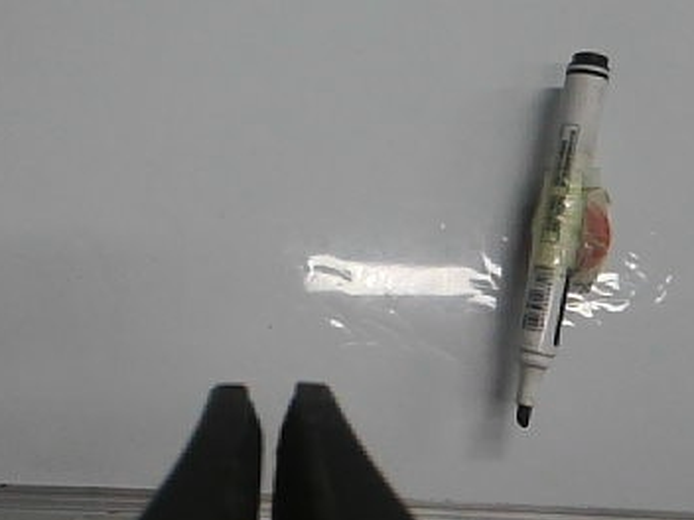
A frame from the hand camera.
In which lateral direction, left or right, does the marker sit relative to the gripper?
Right.
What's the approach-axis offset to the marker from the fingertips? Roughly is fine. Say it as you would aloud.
Twenty-two centimetres.
